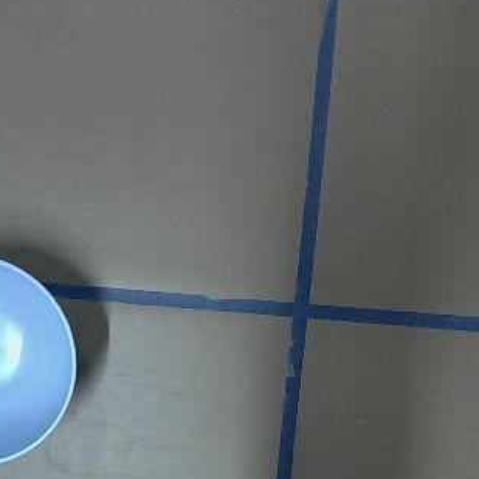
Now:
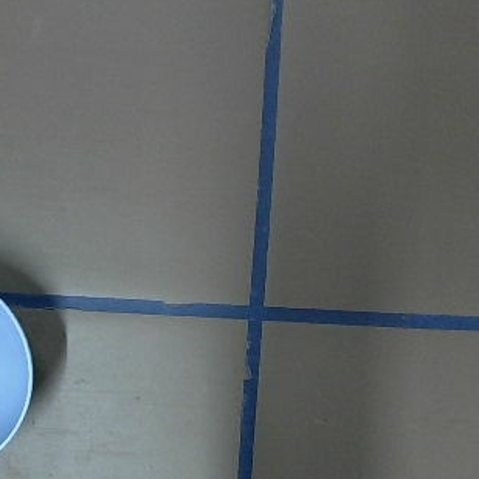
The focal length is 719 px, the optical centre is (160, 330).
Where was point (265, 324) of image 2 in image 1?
[310, 322]
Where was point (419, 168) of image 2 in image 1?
[473, 167]
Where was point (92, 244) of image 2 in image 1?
[137, 236]
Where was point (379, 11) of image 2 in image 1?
[437, 6]
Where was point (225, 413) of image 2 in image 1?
[266, 410]
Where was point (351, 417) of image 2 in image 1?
[394, 419]
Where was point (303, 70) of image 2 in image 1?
[356, 65]
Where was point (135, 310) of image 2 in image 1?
[178, 305]
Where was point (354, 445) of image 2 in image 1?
[396, 447]
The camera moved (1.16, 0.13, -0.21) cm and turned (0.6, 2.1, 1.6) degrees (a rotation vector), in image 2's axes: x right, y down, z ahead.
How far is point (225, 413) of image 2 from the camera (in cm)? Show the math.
Same point in image 1: (266, 410)
Lens distortion: small
Without the rotation = (266, 410) rotated by (-0.6, -2.1, -1.6) degrees = (242, 415)
Parallax in x = 242 - 225 = 17 px
Pixels from centre = 242 - 160 = 82 px
Depth = (focal length * move right - pixels from centre * move ahead) / parallax = (719 * 1.16 - 82 * (-0.21)) / 17 = (834.04 - (-17.22)) / 17 = 851.26 / 17 = 50.1 cm
